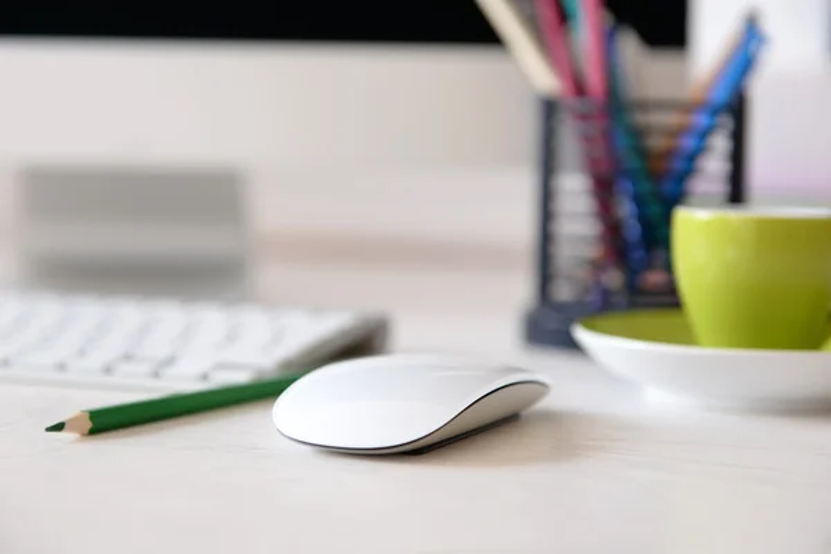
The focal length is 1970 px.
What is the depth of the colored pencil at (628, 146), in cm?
91.5
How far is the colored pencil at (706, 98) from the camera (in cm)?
93.0
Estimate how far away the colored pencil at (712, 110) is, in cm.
91.6
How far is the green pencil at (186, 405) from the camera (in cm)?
74.8
